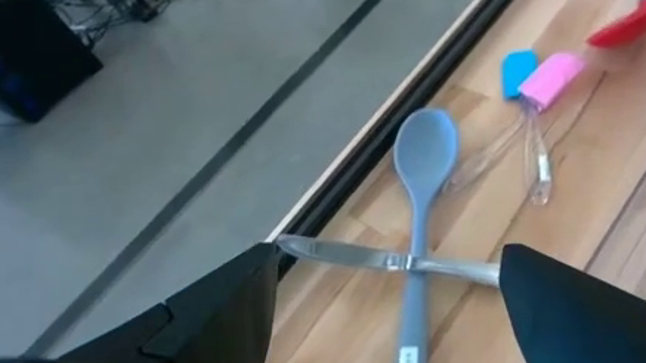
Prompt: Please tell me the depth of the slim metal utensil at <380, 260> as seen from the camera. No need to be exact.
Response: It's roughly 0.36 m from the lens.

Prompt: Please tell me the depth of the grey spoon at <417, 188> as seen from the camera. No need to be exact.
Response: It's roughly 0.40 m from the lens.

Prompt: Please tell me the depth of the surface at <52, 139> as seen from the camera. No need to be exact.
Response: It's roughly 2.28 m from the lens.

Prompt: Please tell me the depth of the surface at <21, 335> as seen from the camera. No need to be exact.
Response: It's roughly 1.64 m from the lens.

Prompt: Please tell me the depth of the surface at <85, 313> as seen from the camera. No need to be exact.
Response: It's roughly 1.60 m from the lens.

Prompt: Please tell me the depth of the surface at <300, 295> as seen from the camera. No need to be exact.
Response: It's roughly 0.39 m from the lens.

